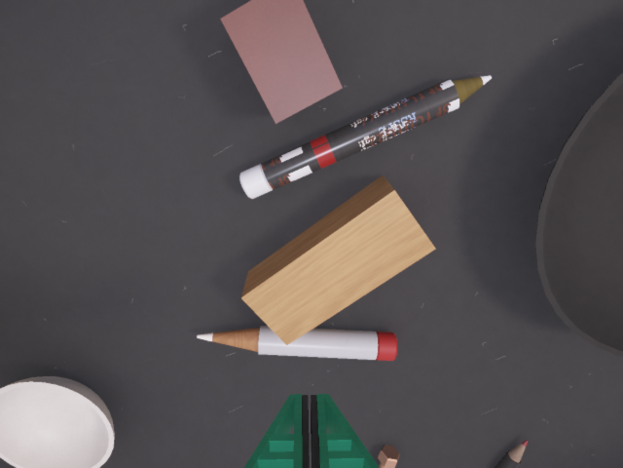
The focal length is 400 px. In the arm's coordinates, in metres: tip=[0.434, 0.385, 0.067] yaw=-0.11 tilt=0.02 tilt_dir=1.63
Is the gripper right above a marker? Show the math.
Marker: at (312, 343)
Spot straight below the gripper: (306, 289)
Error right in the image: about 0.003 m
Error up in the image: about -0.044 m
Image right, in the arm's axes = (cos(yaw), sin(yaw)) = (cos(-0.11), sin(-0.11)) = (0.994, -0.110)
Image up, in the arm's axes = (-sin(yaw), cos(yaw)) = (0.110, 0.994)
Move = error right * image right + error up * image up = 0.003 * (0.994, -0.110) + (-0.044) * (0.110, 0.994) = (-0.002, -0.044) m
Goal = tip + move = (0.434, 0.385) + (-0.002, -0.044) = (0.432, 0.341) m
Distance to move = sqrt((-0.002)^2 + (-0.044)^2) = 0.044 m
Lined up (within 0.02 m)? 0.044 >= 0.02, so no
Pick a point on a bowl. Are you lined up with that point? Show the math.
Bowl: at (54, 424)
Spot straight below the gripper: (306, 289)
Error right in the image: about -0.166 m
Error up in the image: about -0.115 m
Image right, in the arm's axes = (cos(yaw), sin(yaw)) = (cos(-0.11), sin(-0.11)) = (0.994, -0.110)
Image up, in the arm's axes = (-sin(yaw), cos(yaw)) = (0.110, 0.994)
Move = error right * image right + error up * image up = -0.166 * (0.994, -0.110) + (-0.115) * (0.110, 0.994) = (-0.178, -0.096) m
Goal = tip + move = (0.434, 0.385) + (-0.178, -0.096) = (0.256, 0.289) m
Distance to move = sqrt((-0.178)^2 + (-0.096)^2) = 0.202 m
Lined up (within 0.02 m)? 0.202 >= 0.02, so no
